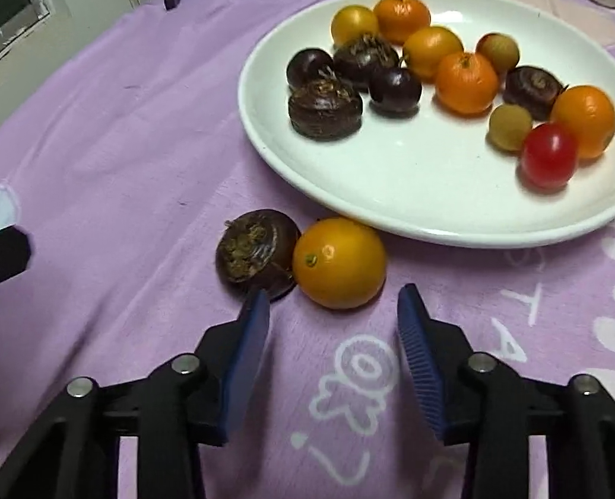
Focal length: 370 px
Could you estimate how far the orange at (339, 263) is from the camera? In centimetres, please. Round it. 13 centimeters
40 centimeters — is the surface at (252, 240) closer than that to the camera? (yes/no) Yes
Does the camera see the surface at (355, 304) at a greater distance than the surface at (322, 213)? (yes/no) No
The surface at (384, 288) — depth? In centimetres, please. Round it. 15 centimeters
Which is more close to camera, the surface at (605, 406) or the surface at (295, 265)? The surface at (605, 406)
